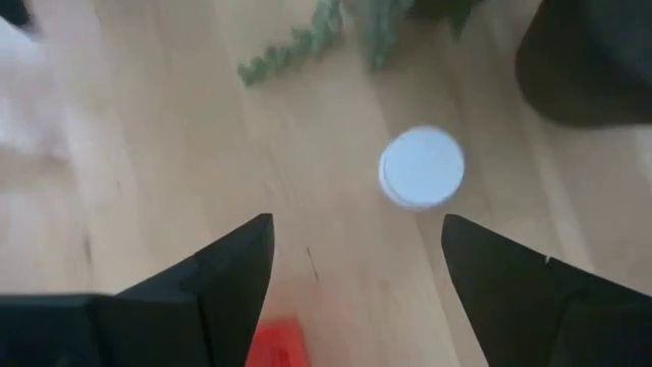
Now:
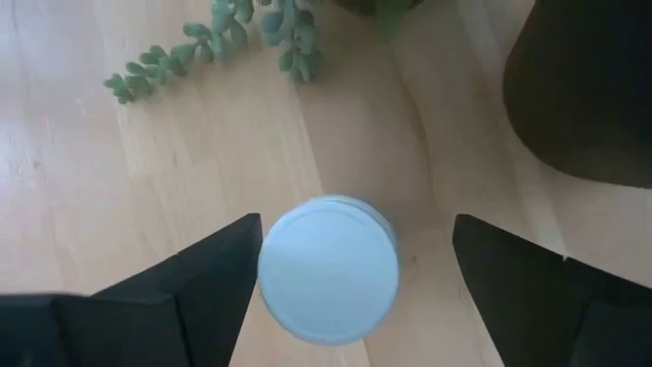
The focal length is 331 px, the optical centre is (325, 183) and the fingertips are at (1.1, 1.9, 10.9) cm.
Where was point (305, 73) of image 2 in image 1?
[378, 62]
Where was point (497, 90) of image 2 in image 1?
[511, 64]
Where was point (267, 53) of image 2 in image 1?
[347, 49]
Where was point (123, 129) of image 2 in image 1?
[244, 105]
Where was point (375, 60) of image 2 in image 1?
[426, 52]
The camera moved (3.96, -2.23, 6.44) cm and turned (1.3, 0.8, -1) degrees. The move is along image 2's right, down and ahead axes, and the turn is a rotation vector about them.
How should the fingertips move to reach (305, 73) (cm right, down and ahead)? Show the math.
In image 1: (378, 62)
Lens distortion: small
Without the rotation = (378, 62) rotated by (-1.3, -0.8, 1) degrees = (375, 72)
Shift in x = 375 - 305 = 70 px
Pixels from centre = 375 - 325 = 50 px
Depth = (focal length * move right - pixels from centre * move ahead) / shift = (331 * 3.96 - 50 * 6.44) / 70 = (1310.76 - 322) / 70 = 988.76 / 70 = 14.1 cm
Right of the camera = (x - centre x) * depth / focal length = (305 - 325) * 14.1 / 331 = -0.9 cm
Down from the camera = (y - centre y) * depth / focal length = (73 - 183) * 14.1 / 331 = -4.7 cm
Offset = (right, down, depth) - fingertips = (-0.9, -4.7, 14.1) - (1.1, 1.9, 10.9) = (-2.0, -6.6, 3.2) cm
Between the fingers? no
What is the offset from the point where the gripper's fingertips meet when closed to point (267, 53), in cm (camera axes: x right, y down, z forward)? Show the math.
In image 1: (347, 49)
Lens distortion: small
Without the rotation = (347, 49) rotated by (-1.3, -0.8, 1) degrees = (344, 58)
Shift in x = 344 - 267 = 77 px
Pixels from centre = 344 - 325 = 19 px
Depth = (focal length * move right - pixels from centre * move ahead) / shift = (331 * 3.96 - 19 * 6.44) / 77 = (1310.76 - 122.36) / 77 = 1188.4 / 77 = 15.4 cm
Right of the camera = (x - centre x) * depth / focal length = (267 - 325) * 15.4 / 331 = -2.7 cm
Down from the camera = (y - centre y) * depth / focal length = (53 - 183) * 15.4 / 331 = -6.0 cm
Offset = (right, down, depth) - fingertips = (-2.7, -6.0, 15.4) - (1.1, 1.9, 10.9) = (-3.8, -7.9, 4.5) cm
Between the fingers? no
